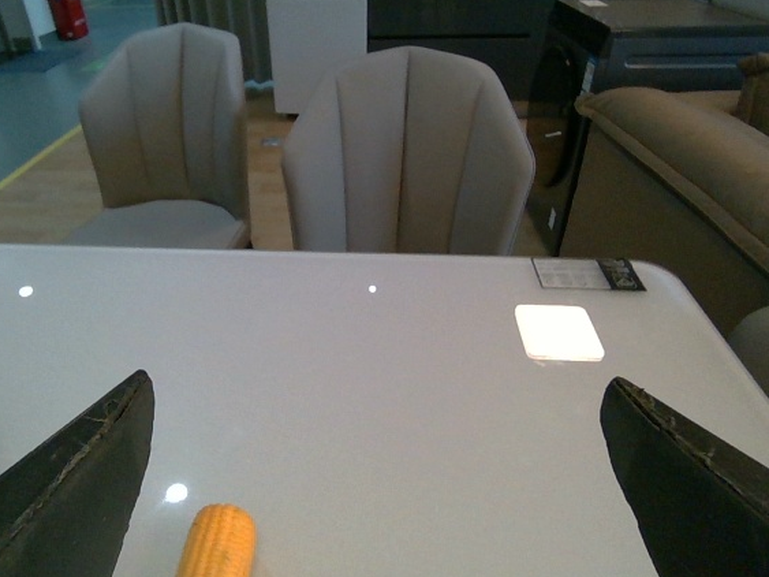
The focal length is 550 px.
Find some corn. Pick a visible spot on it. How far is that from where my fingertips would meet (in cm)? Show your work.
Where the fingertips would meet: pixel (375, 394), depth ≈ 10.0 cm
Corn: pixel (220, 542), depth ≈ 38.2 cm
Forward = object depth - fingertip depth = 38.2 - 10.0 = 28.2 cm
Right of the fingertips ≈ -8.7 cm
Down from the fingertips ≈ 16.9 cm
Straight-line distance = √(forward² + right² + down²) = √(28.2² + (-8.7)² + 16.9²) = 34.0 cm
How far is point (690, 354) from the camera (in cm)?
64.1
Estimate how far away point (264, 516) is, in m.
0.451
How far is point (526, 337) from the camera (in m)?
0.670
